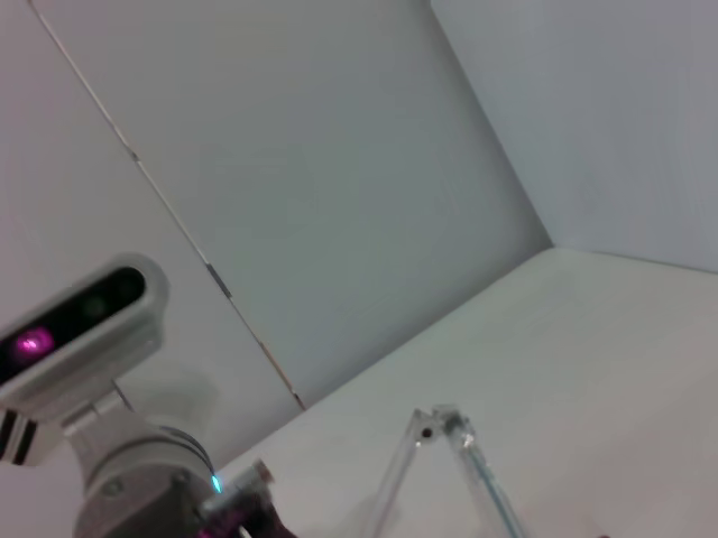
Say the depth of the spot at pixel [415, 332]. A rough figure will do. 87cm.
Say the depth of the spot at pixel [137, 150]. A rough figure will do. 73cm.
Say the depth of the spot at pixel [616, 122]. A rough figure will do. 63cm.
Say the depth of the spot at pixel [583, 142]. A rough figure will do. 69cm.
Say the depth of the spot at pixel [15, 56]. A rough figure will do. 69cm.
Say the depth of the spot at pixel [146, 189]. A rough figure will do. 74cm.
